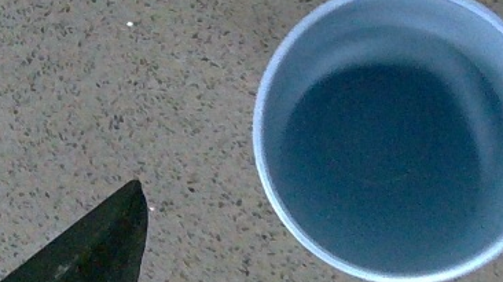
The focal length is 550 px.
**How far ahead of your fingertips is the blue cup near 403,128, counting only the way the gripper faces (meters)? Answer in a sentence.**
The blue cup near 403,128 lies ahead of the gripper tips, along the gripper axis, by 0.124 m.

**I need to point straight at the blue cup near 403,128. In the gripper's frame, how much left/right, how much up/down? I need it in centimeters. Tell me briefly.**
Shift 3.0 cm to the right and 6.9 cm down.

